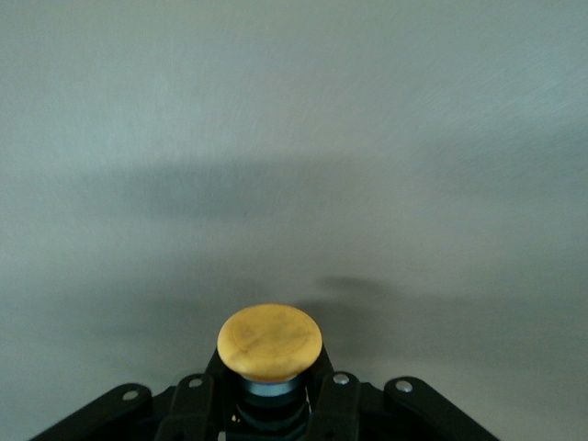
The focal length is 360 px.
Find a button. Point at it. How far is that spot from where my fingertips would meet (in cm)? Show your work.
Where the fingertips would meet: at (272, 351), depth ≈ 16.4 cm
Button: at (270, 342), depth ≈ 13.3 cm
Ahead = object depth − fingertip depth = 13.3 − 16.4 = -3.1 cm
Right of the fingertips ≈ 0.1 cm
Down from the fingertips ≈ -1.5 cm
Distance = √(ahead² + right² + down²) = √((-3.1)² + 0.1² + (-1.5)²) = 3.4 cm
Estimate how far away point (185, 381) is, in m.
0.12
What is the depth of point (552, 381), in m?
0.17
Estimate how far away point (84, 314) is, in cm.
22.2
